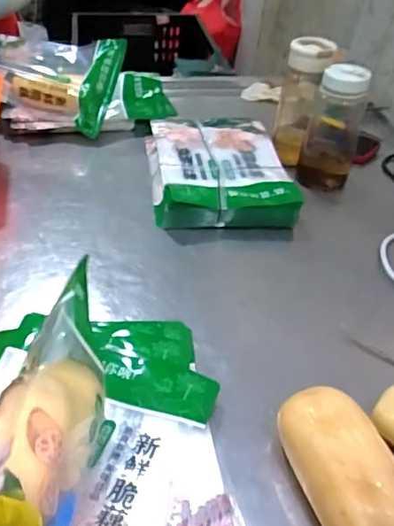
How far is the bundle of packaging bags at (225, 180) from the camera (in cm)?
90.7
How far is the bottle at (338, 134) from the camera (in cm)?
86.8
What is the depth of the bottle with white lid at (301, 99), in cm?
90.4
